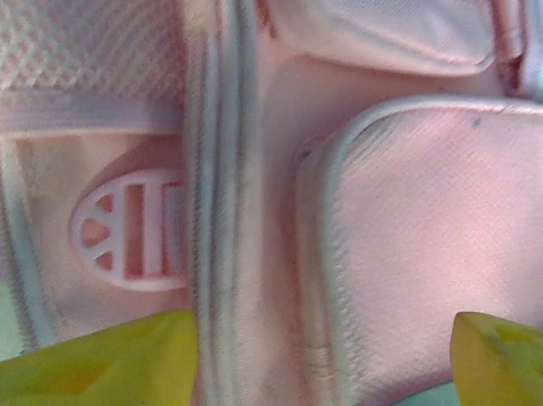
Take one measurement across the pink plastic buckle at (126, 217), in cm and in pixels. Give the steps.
Physical size ≈ 3.1 cm
Endpoints: (125, 175), (130, 289)
Size in pixels = √((130 - 125)² + (289 - 175)²) = 114 px
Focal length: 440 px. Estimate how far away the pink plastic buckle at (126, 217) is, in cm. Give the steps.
Distance = focal length × physical size / size in pixels = 440 × 3.1 / 114 = 12.0 cm
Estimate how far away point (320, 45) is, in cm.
13.3
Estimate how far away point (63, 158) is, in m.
0.115
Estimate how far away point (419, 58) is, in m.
0.149
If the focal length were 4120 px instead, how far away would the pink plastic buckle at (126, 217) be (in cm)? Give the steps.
Distance = focal length × physical size / size in pixels = 4120 × 3.1 / 114 = 112.0 cm
